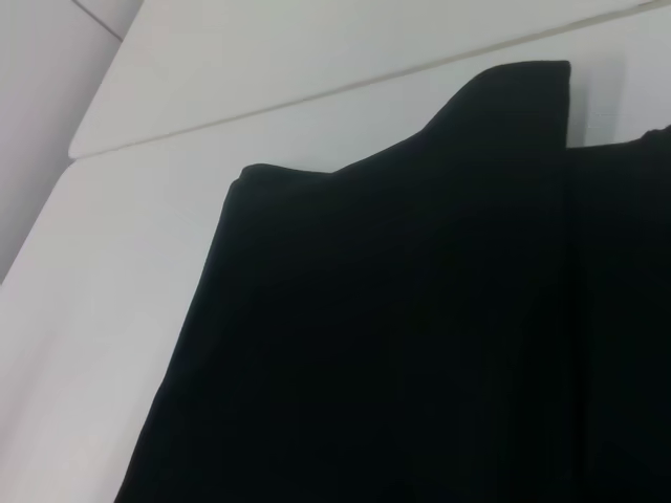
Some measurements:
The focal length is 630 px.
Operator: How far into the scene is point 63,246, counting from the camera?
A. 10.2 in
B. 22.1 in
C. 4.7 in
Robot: B. 22.1 in
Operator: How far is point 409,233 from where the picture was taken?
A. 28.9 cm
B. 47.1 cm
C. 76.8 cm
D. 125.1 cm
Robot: A. 28.9 cm
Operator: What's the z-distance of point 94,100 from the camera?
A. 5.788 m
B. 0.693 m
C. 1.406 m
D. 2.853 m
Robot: B. 0.693 m
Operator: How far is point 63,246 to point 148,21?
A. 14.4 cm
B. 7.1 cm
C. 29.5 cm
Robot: C. 29.5 cm
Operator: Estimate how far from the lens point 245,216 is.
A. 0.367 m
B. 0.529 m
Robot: A. 0.367 m
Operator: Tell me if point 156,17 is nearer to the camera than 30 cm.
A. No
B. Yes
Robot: A. No
